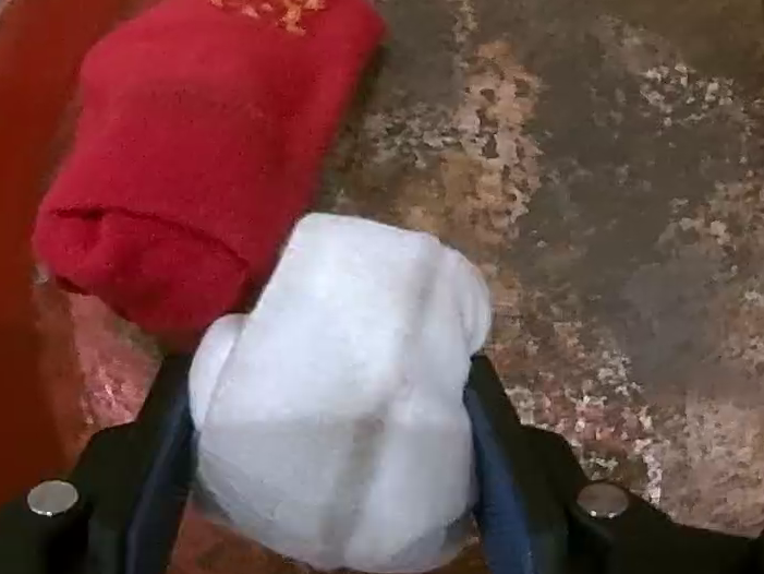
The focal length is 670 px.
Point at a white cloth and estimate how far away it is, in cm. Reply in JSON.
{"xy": [325, 399], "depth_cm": 9.0}
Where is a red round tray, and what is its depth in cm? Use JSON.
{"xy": [592, 104], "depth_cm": 15.9}
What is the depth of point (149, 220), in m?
0.11
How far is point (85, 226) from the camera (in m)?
0.11
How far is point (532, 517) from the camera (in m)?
0.07
